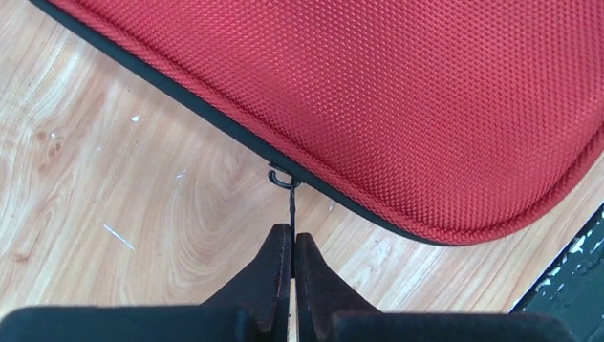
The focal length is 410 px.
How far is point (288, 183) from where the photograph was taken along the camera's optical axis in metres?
0.226

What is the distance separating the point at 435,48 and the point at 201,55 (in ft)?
0.213

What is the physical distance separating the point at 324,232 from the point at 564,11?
15.5 centimetres

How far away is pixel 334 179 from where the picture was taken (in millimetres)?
122

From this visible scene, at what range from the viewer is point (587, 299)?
22.7 cm

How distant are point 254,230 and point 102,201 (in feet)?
0.298

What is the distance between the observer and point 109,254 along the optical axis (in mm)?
242

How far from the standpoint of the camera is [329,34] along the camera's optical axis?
111 mm

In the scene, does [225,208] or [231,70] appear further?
[225,208]

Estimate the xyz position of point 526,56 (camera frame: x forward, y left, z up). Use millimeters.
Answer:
(109, -58, 30)

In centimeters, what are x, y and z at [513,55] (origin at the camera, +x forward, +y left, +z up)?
(10.9, -5.5, 3.0)

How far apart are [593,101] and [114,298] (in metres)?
0.254

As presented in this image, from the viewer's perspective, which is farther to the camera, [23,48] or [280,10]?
[23,48]

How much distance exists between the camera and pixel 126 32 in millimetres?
125

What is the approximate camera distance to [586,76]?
4.30 inches

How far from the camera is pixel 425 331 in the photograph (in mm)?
33

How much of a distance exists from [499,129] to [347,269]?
141mm

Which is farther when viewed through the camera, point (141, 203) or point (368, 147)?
point (141, 203)

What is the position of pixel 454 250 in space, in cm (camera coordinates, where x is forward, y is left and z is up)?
(22.8, -8.4, -4.4)

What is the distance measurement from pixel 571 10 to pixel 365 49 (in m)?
0.053

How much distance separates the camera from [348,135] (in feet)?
0.385
